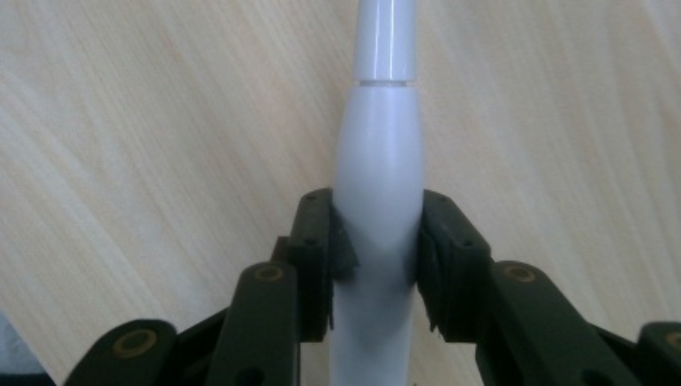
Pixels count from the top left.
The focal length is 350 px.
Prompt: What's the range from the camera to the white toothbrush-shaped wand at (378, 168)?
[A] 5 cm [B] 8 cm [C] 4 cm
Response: B

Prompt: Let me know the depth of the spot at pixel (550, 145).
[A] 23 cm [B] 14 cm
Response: B

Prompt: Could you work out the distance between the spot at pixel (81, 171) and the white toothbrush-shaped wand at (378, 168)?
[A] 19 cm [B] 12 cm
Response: B

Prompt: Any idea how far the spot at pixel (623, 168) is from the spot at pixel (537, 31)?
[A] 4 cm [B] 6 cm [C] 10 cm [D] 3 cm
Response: B

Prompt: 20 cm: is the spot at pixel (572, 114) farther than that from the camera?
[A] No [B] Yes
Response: A

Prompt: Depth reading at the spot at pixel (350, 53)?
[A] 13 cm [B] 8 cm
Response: A

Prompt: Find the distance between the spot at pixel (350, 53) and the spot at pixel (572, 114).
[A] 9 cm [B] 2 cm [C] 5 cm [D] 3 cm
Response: A

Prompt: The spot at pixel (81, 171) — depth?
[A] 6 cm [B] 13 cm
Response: B

